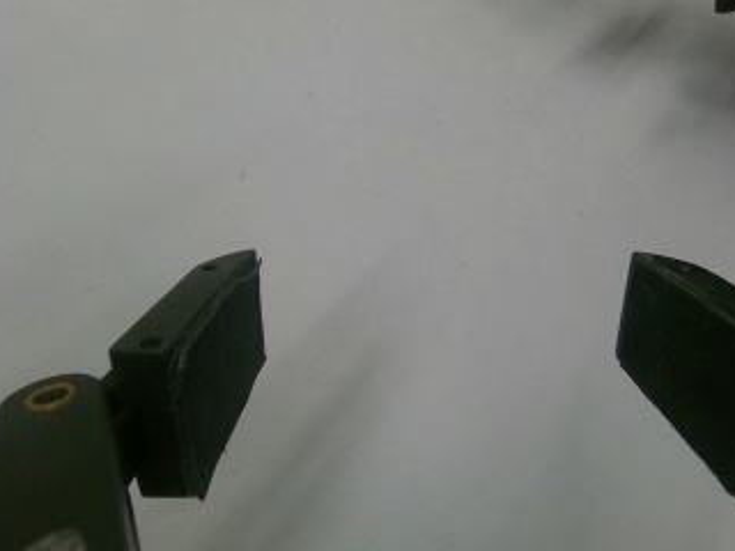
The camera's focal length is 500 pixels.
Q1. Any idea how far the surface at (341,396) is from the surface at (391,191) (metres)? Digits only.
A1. 0.094

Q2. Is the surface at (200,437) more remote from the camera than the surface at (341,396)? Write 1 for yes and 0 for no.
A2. 0

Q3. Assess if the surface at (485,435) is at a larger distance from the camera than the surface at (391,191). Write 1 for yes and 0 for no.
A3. 0

